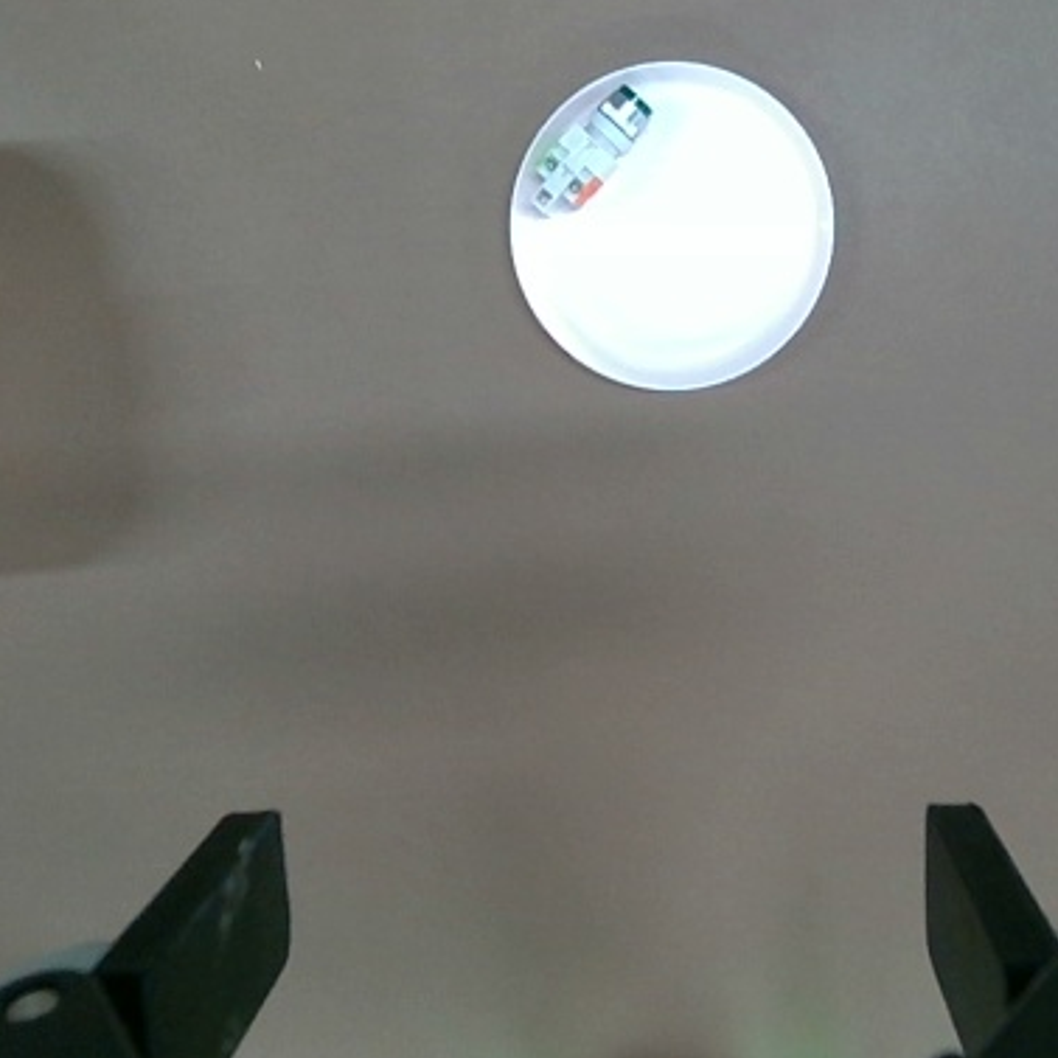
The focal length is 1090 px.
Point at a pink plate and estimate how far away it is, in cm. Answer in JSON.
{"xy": [714, 304], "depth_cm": 64.0}
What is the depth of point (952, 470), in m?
0.66
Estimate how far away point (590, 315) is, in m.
0.64
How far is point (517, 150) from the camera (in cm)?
63.0
